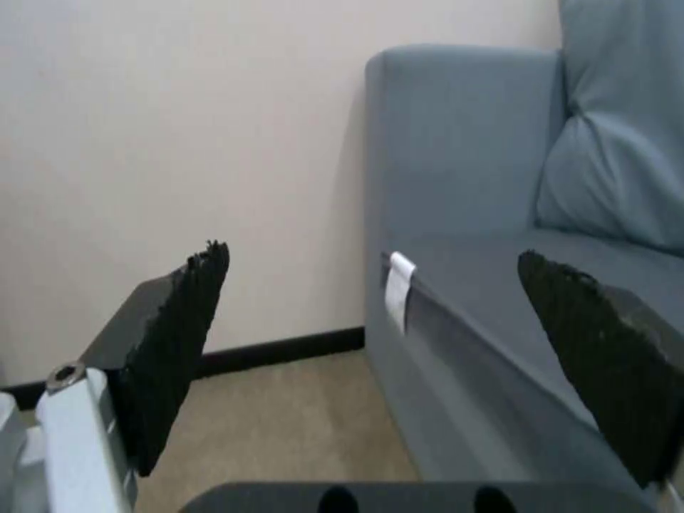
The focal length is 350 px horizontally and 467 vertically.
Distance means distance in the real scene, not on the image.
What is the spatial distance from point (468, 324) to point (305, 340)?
1.924ft

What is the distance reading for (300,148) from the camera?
2.698 ft

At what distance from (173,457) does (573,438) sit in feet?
2.202

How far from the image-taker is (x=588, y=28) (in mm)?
713

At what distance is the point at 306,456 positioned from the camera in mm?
677

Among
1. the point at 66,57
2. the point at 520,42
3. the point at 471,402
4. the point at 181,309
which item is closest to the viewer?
the point at 181,309

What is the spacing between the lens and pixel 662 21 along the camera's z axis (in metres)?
0.600

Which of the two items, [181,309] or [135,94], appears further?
[135,94]

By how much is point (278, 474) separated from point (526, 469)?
0.462 m

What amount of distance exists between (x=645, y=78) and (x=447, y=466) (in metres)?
0.622

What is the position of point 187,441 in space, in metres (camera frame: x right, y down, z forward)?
(-0.318, 0.282, 0.702)

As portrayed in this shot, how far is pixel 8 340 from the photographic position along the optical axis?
0.733 metres

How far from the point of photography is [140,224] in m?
0.762

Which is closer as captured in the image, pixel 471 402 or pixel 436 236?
pixel 471 402

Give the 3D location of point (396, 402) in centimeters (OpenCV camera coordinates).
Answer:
(10.7, 21.8, 69.5)

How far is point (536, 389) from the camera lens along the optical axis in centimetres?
30.6

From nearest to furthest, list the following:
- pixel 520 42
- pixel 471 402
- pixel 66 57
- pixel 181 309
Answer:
1. pixel 181 309
2. pixel 471 402
3. pixel 66 57
4. pixel 520 42

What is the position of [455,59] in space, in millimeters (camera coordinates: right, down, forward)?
(235, -311, 721)

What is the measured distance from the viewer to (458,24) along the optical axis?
2.815 ft

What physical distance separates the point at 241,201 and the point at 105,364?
770 millimetres

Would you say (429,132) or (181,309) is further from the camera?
(429,132)

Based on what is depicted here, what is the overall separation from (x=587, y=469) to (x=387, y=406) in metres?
0.528

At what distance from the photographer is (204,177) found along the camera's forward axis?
2.559 feet
